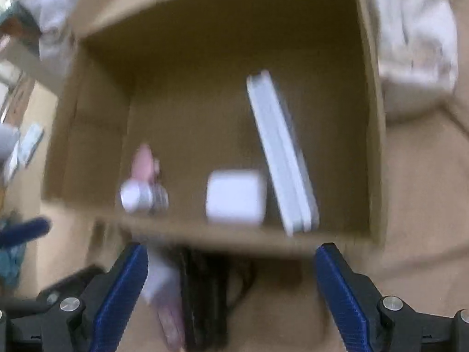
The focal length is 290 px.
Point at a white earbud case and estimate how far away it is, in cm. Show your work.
Position in the image: (236, 198)
Edge pixels: (205, 195), (266, 198)
Size in pixels = sqrt((266 - 205)**2 + (198 - 195)**2) = 61 px
Real size ~ 5.4 cm
Depth = focal length * real size / size in pixels = 290 * 5.4 / 61 = 25.7 cm
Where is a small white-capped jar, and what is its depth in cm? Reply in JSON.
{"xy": [142, 198], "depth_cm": 24.6}
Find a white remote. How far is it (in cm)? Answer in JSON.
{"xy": [282, 149], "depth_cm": 20.0}
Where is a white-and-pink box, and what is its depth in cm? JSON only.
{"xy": [162, 293], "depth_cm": 22.5}
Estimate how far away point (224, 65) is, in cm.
28.7
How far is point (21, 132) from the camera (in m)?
1.591
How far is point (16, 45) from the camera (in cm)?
67.4
